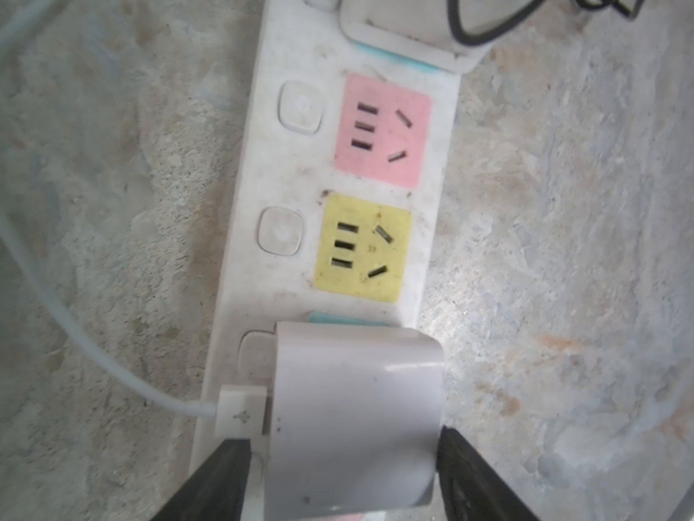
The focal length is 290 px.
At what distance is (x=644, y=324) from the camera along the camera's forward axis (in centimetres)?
17.0

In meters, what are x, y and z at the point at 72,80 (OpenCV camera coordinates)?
(-0.107, -0.066, 0.116)

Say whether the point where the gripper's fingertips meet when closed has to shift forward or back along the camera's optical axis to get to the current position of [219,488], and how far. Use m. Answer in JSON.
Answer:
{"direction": "back", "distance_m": 0.025}

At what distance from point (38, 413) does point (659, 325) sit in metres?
0.315

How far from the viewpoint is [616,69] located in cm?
16.5

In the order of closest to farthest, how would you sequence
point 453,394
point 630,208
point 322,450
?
point 322,450, point 453,394, point 630,208

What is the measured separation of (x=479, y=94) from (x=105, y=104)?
0.545ft

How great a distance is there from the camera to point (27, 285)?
0.370ft

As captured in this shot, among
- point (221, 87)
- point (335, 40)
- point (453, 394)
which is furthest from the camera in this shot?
point (453, 394)

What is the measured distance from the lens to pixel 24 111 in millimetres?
113

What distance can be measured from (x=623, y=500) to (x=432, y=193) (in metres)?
0.212

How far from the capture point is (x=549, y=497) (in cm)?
15.9

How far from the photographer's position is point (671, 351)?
17.4cm

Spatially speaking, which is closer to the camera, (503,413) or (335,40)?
(335,40)

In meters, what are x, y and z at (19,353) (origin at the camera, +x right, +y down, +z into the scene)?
(-0.129, 0.034, 0.112)

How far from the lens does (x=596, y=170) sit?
163mm

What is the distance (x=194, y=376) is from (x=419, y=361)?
0.319 ft

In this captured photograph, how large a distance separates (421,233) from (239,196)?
6.7 centimetres

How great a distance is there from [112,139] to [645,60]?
0.271 metres

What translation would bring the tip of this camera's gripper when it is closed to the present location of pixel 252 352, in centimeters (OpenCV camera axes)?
(-3.2, -2.5, 0.5)

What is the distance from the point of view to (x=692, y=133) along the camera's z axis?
17.5 cm

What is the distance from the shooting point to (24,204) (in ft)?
0.370

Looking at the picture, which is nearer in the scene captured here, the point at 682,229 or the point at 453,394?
the point at 453,394

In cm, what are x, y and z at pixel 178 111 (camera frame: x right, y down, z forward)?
(-7.0, -5.8, 12.3)

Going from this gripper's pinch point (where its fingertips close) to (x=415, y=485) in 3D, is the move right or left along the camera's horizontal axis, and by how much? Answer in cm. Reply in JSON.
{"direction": "right", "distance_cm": 2.1}

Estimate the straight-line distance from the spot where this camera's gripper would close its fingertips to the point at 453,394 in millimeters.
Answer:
78
